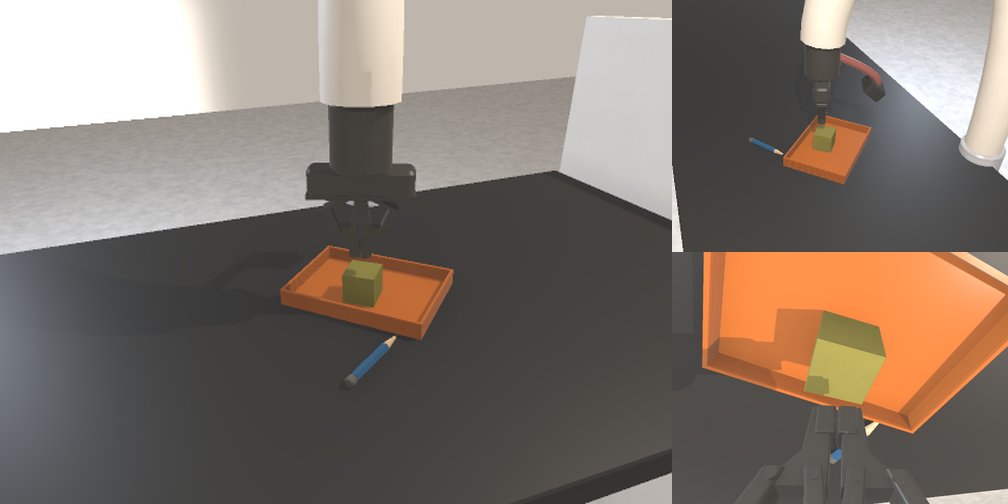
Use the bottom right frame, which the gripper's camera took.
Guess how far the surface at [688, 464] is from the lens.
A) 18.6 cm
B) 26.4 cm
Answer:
B
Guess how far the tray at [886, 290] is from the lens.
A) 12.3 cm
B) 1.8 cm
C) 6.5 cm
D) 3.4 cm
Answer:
A
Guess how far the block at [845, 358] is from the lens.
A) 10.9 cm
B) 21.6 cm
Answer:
A
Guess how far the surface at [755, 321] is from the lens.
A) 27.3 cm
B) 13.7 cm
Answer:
B
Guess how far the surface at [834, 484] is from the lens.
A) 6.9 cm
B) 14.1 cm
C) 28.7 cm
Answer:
C
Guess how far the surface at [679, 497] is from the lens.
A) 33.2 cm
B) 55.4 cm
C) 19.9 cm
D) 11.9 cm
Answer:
A
